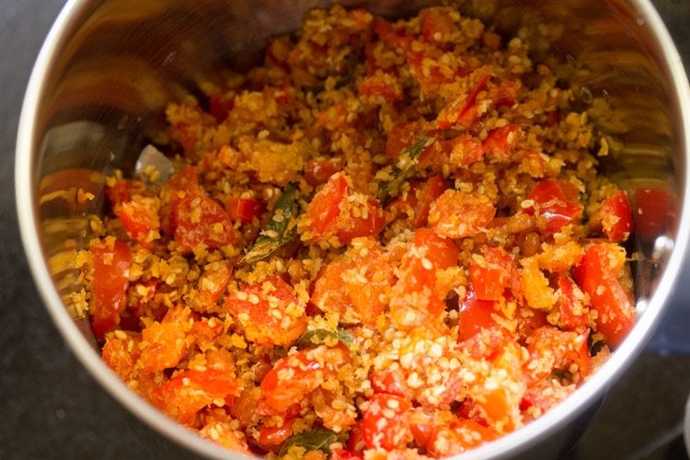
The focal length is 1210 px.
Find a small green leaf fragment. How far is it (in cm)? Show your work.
Position in the image: (276, 227)
Opposite edges: (253, 262), (295, 189)
Apparent span = sqrt((295 - 253)^2 + (262 - 189)^2) = 84 px
Physical span: about 1.8 cm
Distance = focal length * physical span / apparent span = 1210 * 1.8 / 84 = 25.9 cm
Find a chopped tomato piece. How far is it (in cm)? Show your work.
Position in the image: (109, 284)
Opposite edges: (101, 339), (114, 240)
Apparent span = sqrt((114 - 101)^2 + (339 - 240)^2) = 100 px
Physical span: about 2.1 cm
Distance = focal length * physical span / apparent span = 1210 * 2.1 / 100 = 25.4 cm
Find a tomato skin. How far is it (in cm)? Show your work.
Position in the image: (606, 291)
Opposite edges: (594, 244), (619, 344)
Apparent span = sqrt((619 - 594)^2 + (344 - 244)^2) = 103 px
Physical span: about 2.1 cm
Distance = focal length * physical span / apparent span = 1210 * 2.1 / 103 = 24.7 cm
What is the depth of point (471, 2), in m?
0.263
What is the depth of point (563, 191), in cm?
25.4
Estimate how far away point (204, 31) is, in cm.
26.7
